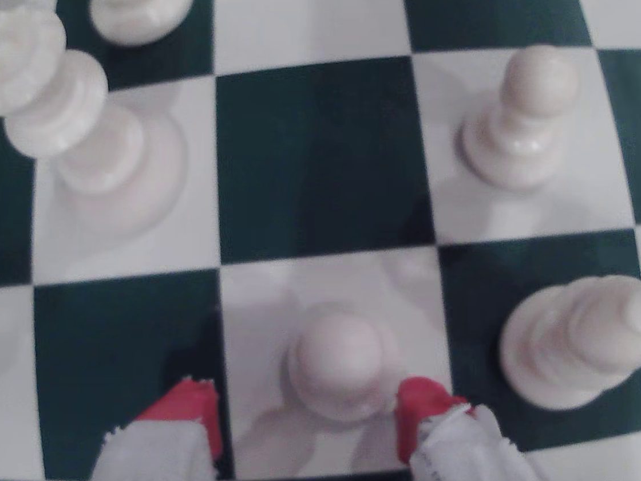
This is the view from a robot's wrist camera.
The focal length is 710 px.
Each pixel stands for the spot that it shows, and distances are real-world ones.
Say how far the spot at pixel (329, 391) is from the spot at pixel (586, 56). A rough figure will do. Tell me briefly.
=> About 3 inches apart.
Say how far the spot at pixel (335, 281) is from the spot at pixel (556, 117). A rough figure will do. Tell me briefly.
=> About 2 inches apart.
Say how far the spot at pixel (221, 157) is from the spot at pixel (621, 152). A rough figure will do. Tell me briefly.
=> About 3 inches apart.
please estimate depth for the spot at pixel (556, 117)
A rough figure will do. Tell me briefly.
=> It's about 4 inches away.
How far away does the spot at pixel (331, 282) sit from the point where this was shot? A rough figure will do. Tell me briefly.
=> Maybe 5 inches.
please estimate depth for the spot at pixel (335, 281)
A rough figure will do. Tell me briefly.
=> Looks like 5 inches.
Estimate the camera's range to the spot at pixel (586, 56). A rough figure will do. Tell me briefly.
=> 5 inches, roughly.
